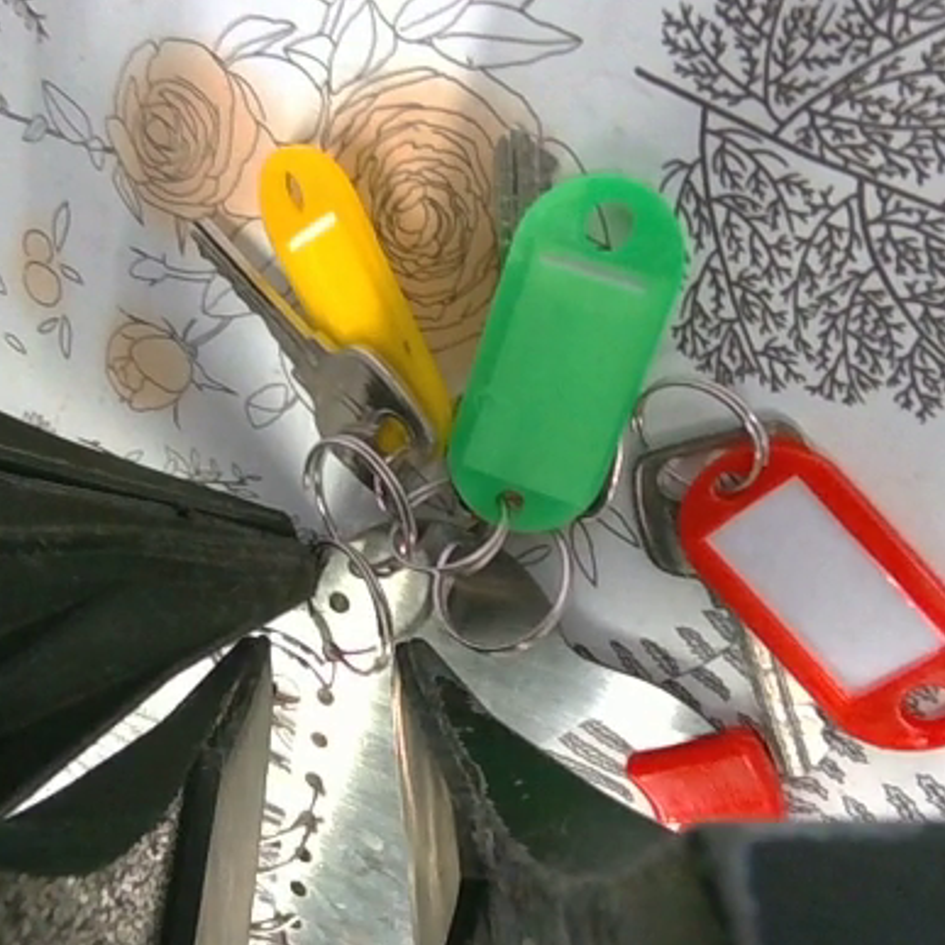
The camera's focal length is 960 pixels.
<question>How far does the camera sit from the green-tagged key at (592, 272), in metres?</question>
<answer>0.120</answer>
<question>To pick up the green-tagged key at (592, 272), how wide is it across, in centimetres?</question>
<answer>2.1</answer>
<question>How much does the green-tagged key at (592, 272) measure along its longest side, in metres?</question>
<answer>0.048</answer>
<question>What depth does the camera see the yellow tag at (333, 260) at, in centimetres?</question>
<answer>13.2</answer>
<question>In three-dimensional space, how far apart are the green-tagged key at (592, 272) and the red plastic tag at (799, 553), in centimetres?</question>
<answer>4.5</answer>
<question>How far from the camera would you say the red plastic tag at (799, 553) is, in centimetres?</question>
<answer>12.4</answer>
